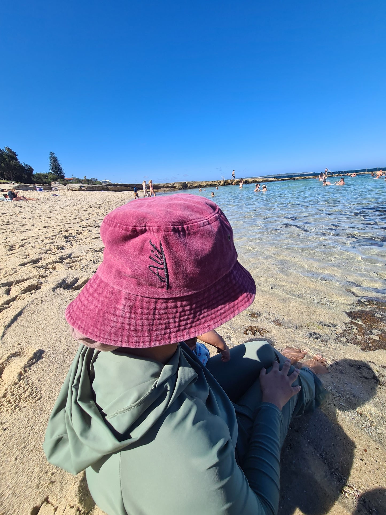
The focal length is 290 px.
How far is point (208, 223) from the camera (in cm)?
48.5
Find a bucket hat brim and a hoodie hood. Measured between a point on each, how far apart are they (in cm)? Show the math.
Bucket hat brim: at (158, 313), depth: about 46.2 cm
Hoodie hood: at (110, 403), depth: about 43.8 cm
Gap in the image plane: about 14.6 cm
Depth gap = 46.2 - 43.8 = 2.4 cm
Distance = sqrt(gap in the image plane^2 + depth gap^2) = sqrt(14.6^2 + 2.4^2) = 14.8 cm
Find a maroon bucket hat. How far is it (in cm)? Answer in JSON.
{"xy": [162, 274], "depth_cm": 45.4}
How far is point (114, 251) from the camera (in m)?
0.47
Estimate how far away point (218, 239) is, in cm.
48.9
